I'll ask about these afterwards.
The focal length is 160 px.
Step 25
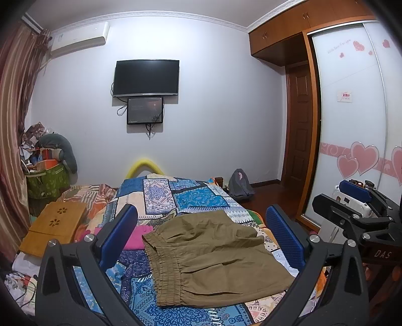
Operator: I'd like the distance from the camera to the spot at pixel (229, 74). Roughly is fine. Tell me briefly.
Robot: 178 cm or so.
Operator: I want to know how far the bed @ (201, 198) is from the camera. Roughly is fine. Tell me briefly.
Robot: Looks like 82 cm.
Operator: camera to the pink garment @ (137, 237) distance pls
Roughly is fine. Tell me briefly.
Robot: 52 cm.
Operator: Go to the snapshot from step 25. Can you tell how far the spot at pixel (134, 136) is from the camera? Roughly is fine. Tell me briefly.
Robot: 160 cm, roughly.
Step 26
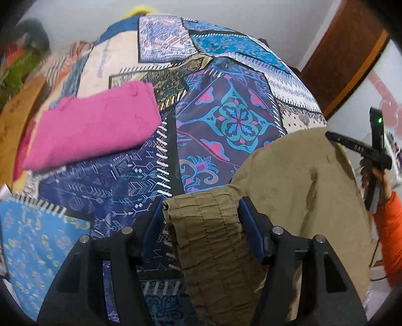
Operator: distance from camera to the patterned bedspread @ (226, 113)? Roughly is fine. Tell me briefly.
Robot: Roughly 21 cm from the viewpoint.
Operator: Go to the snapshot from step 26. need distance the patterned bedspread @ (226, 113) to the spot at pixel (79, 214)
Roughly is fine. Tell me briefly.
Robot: Somewhere around 23 cm.
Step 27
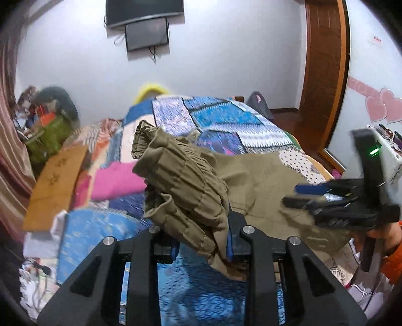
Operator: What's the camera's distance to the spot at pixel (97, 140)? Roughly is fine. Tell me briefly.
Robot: Maybe 81 cm.
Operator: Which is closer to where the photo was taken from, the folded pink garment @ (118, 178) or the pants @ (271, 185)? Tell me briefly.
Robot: Pretty sure it's the pants.
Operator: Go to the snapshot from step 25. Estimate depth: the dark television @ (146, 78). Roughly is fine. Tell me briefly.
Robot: The camera is 143 cm from the dark television @ (146, 78).
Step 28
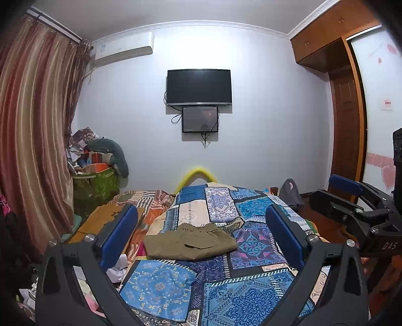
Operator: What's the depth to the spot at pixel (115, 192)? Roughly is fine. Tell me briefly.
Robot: Maybe 163 cm.
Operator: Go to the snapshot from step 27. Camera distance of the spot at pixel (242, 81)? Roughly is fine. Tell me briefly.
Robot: The depth is 163 cm.
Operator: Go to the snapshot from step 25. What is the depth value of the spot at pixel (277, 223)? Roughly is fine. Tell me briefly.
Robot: 9 cm or so.
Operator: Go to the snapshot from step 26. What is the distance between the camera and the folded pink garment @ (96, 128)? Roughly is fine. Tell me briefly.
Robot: 18 cm, roughly.
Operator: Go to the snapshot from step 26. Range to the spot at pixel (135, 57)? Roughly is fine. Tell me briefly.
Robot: Estimated at 31 cm.
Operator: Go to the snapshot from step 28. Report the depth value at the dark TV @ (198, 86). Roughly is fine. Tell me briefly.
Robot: Around 158 cm.
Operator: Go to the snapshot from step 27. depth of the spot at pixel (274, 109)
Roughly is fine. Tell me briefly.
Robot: About 200 cm.
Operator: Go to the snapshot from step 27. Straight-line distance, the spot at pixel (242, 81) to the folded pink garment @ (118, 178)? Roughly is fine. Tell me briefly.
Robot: Somewhere around 174 cm.
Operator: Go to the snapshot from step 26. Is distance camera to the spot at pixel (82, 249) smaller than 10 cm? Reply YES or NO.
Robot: YES
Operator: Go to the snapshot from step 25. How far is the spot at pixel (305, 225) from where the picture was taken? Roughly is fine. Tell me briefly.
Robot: It's about 124 cm away.
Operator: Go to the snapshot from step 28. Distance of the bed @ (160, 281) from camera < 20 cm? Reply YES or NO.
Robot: NO
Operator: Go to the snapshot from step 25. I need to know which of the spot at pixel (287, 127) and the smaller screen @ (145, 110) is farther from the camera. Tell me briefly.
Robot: The spot at pixel (287, 127) is further.
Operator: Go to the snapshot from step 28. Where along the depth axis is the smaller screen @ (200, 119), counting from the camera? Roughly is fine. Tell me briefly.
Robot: 165 cm from the camera.
